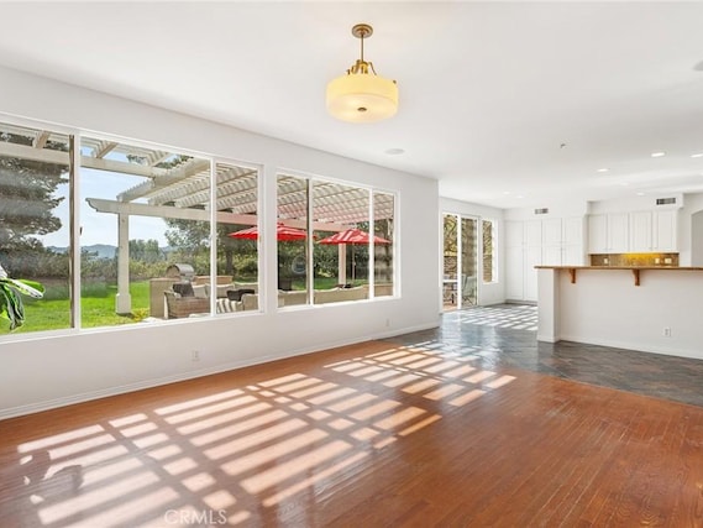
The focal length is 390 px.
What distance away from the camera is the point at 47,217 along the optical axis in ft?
12.4

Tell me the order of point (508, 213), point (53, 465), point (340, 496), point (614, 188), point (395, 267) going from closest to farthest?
1. point (340, 496)
2. point (53, 465)
3. point (395, 267)
4. point (614, 188)
5. point (508, 213)

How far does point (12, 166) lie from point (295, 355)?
3.68 metres

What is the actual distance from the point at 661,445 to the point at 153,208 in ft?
17.0

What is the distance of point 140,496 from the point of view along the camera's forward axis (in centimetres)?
230

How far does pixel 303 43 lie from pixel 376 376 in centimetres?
343

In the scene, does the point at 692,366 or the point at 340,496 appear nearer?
the point at 340,496

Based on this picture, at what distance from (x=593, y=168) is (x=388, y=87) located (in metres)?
5.85

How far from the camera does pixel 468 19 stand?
267 centimetres

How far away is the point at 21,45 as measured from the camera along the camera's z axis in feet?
10.3

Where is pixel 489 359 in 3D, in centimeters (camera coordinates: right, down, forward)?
(188, 129, 526)

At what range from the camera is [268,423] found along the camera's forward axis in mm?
3298

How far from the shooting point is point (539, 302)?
6.39 metres

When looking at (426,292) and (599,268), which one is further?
(426,292)

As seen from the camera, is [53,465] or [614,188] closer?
[53,465]

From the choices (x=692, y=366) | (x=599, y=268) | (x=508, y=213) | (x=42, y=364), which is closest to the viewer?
(x=42, y=364)

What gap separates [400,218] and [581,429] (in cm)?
478

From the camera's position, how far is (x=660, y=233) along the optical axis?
911 centimetres

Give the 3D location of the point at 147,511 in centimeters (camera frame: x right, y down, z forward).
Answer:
(-110, 134, 216)

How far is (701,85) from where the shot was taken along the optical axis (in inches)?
142

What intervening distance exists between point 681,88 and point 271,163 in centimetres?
458

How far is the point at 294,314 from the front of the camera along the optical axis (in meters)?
5.58

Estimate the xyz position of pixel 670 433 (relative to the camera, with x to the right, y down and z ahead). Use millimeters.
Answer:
(2476, 1314, 2973)
